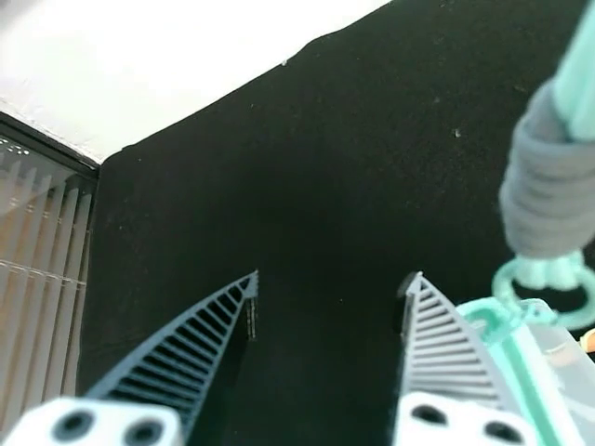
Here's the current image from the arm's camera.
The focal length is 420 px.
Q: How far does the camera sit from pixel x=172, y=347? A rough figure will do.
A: 4 inches.
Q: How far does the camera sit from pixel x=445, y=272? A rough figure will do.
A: 13 inches.
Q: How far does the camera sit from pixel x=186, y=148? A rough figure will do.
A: 21 inches.
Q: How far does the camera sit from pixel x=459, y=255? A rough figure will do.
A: 13 inches.
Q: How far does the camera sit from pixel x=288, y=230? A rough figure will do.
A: 17 inches.
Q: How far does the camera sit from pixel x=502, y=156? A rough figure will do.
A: 14 inches.
